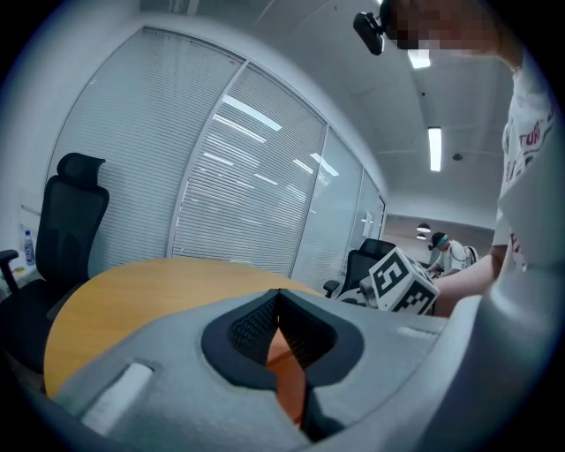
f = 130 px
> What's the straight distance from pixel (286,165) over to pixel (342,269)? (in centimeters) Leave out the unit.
184.6
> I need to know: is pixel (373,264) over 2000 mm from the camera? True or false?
false
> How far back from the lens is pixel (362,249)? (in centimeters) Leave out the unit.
112.9
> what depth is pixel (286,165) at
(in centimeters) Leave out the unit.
112.0
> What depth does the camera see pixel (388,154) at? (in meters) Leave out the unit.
2.450
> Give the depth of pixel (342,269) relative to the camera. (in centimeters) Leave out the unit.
203.5
